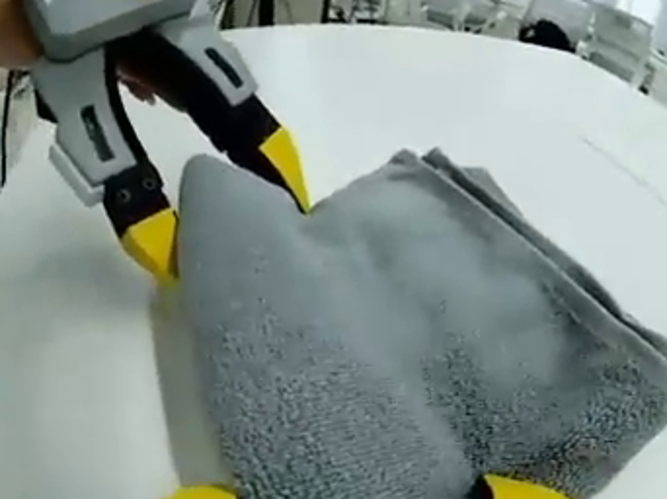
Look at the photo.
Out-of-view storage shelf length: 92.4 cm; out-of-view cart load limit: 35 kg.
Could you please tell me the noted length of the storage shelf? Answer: The storage shelf's noted length is 92.4 cm.
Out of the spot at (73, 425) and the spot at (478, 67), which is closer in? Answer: I'd say the spot at (73, 425).
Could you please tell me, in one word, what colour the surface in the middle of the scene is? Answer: White
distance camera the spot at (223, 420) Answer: The spot at (223, 420) sits about 4 inches away.
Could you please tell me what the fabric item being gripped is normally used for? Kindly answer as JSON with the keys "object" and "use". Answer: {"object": "towel", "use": "drying or wiping things"}
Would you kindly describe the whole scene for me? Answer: A folded grey towel lies on a smooth white tabletop, with a grey and black gripper with yellow tips holding it near the upper left. Two more yellow tips are visible at the bottom edge of the view. The background has some blurry equipment or furniture, and part of a person's hand can be seen near the top left.
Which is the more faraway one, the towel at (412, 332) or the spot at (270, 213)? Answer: That would be the spot at (270, 213).
